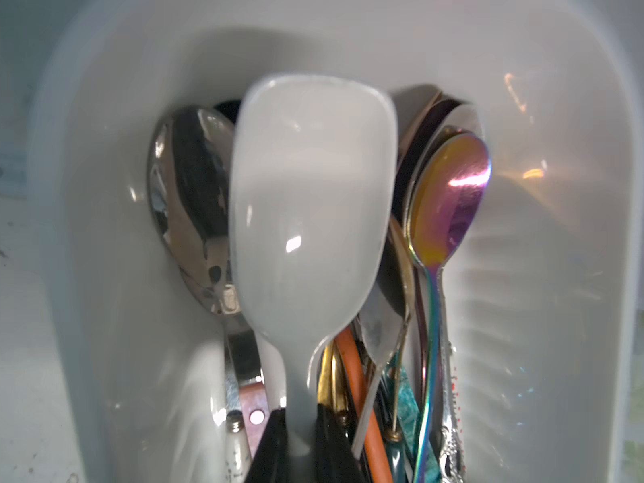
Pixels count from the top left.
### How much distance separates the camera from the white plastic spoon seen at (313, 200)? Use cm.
7.6 cm

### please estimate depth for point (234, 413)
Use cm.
12.0 cm

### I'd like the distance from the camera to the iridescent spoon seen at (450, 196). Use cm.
11.5 cm

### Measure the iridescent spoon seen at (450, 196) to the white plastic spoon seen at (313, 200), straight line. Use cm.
6.7 cm

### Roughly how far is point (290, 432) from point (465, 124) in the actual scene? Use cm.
12.3 cm

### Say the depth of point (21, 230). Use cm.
9.5 cm

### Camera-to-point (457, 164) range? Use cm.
11.2 cm

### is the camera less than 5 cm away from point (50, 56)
no

